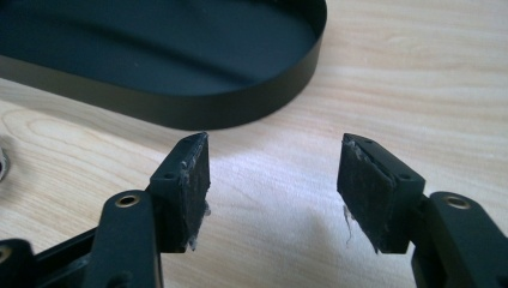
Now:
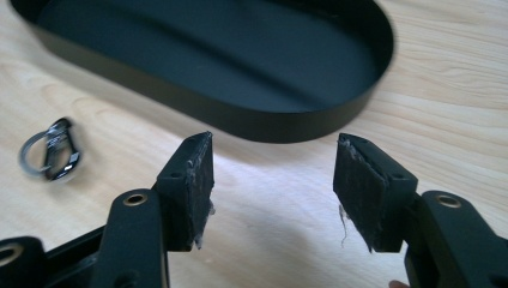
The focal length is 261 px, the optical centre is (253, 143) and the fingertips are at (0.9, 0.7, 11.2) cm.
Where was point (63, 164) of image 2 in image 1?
out of view
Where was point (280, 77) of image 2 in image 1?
[221, 64]
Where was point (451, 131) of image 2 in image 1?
[395, 96]
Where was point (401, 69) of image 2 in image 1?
[343, 41]
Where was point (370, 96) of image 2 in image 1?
[314, 71]
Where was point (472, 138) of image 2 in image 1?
[417, 100]
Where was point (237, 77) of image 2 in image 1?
[177, 69]
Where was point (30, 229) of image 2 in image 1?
out of view
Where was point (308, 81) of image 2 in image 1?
[249, 64]
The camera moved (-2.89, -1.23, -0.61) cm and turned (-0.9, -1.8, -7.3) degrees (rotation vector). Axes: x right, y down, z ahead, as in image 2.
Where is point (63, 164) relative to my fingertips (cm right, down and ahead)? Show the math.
Match in image 1: out of view, so can't triangulate
Estimated depth ~ 14.7 cm
Right of the camera = (x - centre x) * depth / focal length = (63 - 253) * 14.7 / 261 = -10.7 cm
Down from the camera = (y - centre y) * depth / focal length = (164 - 143) * 14.7 / 261 = 1.2 cm
Offset = (right, down, depth) - fingertips = (-10.7, 1.2, 14.7) - (0.9, 0.7, 11.2) = (-11.6, 0.5, 3.5) cm
Would the fingertips close on that exact spot? no
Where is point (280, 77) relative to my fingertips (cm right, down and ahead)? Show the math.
Match in image 1: (221, 64)
Lens distortion: small
Without the rotation = (221, 64) rotated by (0.9, 1.8, 7.3) degrees = (240, 57)
Parallax in x = 240 - 280 = -40 px
Pixels from centre = 240 - 253 = -13 px
Depth = (focal length * move right - pixels from centre * move ahead) / parallax = (261 * (-2.89) - (-13) * (-0.61)) / (-40) = (-754.29 - 7.93) / (-40) = -762.22 / (-40) = 19.1 cm
Right of the camera = (x - centre x) * depth / focal length = (280 - 253) * 19.1 / 261 = 2.0 cm
Down from the camera = (y - centre y) * depth / focal length = (77 - 143) * 19.1 / 261 = -4.8 cm
Offset = (right, down, depth) - fingertips = (2.0, -4.8, 19.1) - (0.9, 0.7, 11.2) = (1.1, -5.5, 7.9) cm
Would the fingertips close on that exact spot? no
